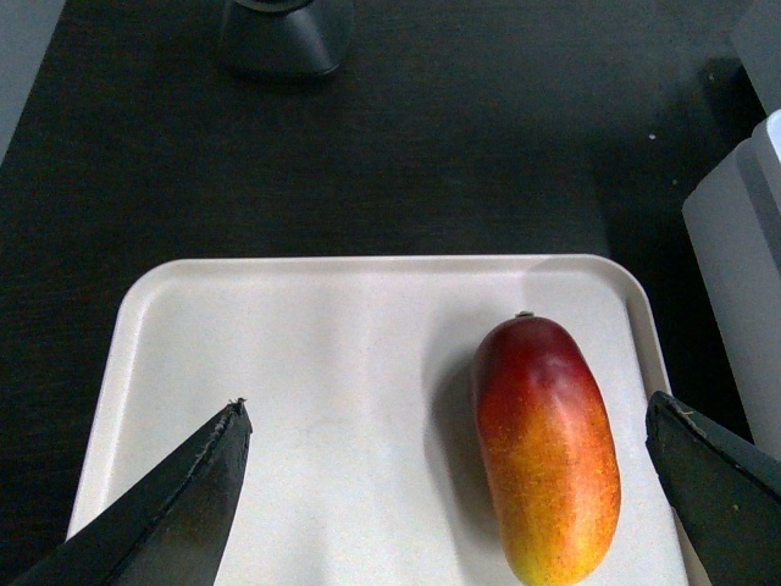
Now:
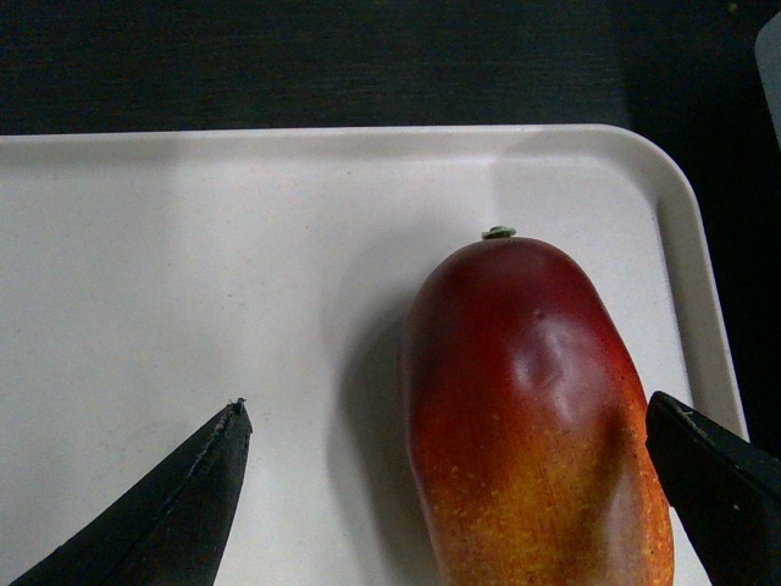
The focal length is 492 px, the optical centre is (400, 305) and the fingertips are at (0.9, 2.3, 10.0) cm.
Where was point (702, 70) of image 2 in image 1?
[656, 220]
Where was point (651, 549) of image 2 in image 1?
[601, 471]
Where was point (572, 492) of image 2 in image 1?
[558, 436]
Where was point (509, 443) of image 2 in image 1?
[527, 412]
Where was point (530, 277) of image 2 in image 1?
[541, 336]
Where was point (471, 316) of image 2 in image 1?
[509, 354]
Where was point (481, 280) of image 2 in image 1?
[514, 338]
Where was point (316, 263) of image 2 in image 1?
[418, 331]
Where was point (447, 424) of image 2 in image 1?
[496, 405]
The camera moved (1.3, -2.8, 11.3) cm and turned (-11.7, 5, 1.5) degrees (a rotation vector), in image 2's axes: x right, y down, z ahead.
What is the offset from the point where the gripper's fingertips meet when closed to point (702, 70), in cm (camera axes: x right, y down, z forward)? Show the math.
In image 1: (656, 220)
Lens distortion: small
With the camera's turn undone = (656, 220) rotated by (11.7, -5, -1.5) degrees = (613, 111)
Shift in x = 613 - 702 = -89 px
Pixels from centre = 613 - 400 = 213 px
Depth = (focal length · move right - pixels from centre · move ahead) / shift = (492 · 1.3 - 213 · 11.3) / (-89) = (639.6 - 2406.9) / (-89) = -1767.3 / (-89) = 19.9 cm
Right of the camera ≈ 12.4 cm
Down from the camera ≈ -9.7 cm
Offset = (right, down, depth) - fingertips = (12.4, -9.7, 19.9) - (0.9, 2.3, 10.0) = (11.5, -12.0, 9.9) cm
Would the fingertips close on that exact spot? no
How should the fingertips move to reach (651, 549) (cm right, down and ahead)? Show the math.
In image 1: (601, 471)
Lens distortion: small
With the camera's turn undone = (601, 471) rotated by (11.7, -5, -1.5) degrees = (548, 357)
Shift in y = 357 - 549 = -192 px
Pixels from centre = 357 - 305 = 52 px
Depth = (focal length · move down - pixels from centre · move ahead) / shift = (492 · (-2.8) - 52 · 11.3) / (-192) = (-1377.6 - 587.6) / (-192) = -1965.2 / (-192) = 10.2 cm
Right of the camera = (x - centre x) · depth / focal length = (651 - 400) · 10.2 / 492 = 5.2 cm
Down from the camera = (y - centre y) · depth / focal length = (549 - 305) · 10.2 / 492 = 5.1 cm
Offset = (right, down, depth) - fingertips = (5.2, 5.1, 10.2) - (0.9, 2.3, 10.0) = (4.3, 2.8, 0.2) cm
Would the fingertips close on that exact spot? no
